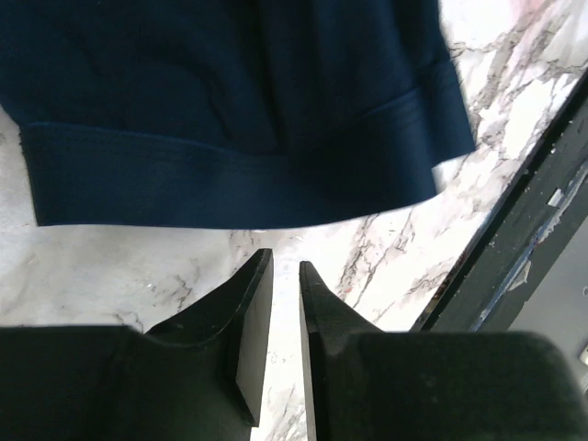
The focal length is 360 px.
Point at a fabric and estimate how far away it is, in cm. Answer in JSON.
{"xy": [219, 114], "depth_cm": 13.6}
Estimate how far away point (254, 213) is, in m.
0.14
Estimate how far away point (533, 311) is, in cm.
39.3
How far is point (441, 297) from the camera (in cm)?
31.3
